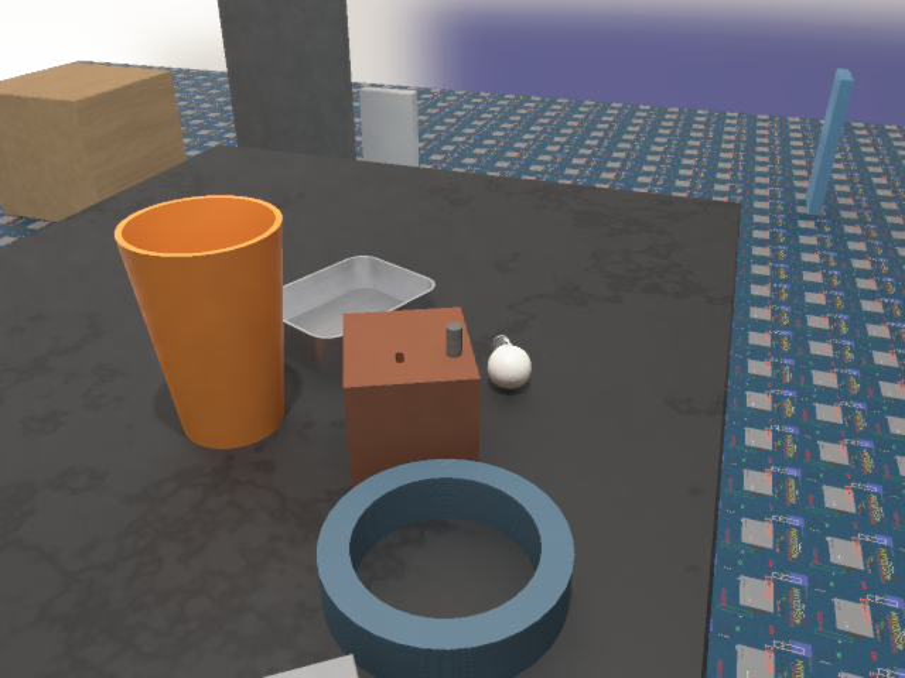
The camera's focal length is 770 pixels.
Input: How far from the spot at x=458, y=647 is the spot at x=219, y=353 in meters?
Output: ~0.18 m
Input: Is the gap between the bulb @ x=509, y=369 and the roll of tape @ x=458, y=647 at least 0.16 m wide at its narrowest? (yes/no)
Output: no
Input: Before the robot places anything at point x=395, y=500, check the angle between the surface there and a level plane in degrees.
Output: ~90°
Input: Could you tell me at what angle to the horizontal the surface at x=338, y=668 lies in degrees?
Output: ~0°
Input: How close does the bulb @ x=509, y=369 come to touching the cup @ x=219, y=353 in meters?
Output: ~0.11 m
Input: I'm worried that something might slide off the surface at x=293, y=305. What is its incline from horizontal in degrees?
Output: ~90°
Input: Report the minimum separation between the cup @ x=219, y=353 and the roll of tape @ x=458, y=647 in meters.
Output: ~0.08 m
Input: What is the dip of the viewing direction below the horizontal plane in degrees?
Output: ~30°
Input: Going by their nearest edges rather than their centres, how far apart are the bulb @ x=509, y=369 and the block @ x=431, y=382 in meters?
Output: ~0.02 m
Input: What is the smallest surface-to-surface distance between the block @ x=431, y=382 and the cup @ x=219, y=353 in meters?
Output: ~0.03 m
